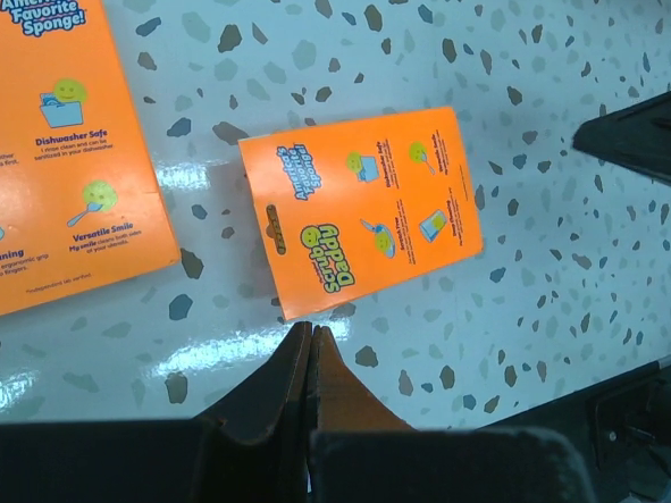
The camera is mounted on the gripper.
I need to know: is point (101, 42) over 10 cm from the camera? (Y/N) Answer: Y
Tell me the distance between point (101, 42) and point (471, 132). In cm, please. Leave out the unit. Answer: 27
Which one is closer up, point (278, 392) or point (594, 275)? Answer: point (278, 392)
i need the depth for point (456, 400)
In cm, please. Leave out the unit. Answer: 35
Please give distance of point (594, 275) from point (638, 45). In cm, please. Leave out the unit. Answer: 26
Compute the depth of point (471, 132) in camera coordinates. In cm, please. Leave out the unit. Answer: 36
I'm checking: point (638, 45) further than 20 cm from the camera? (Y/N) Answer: Y
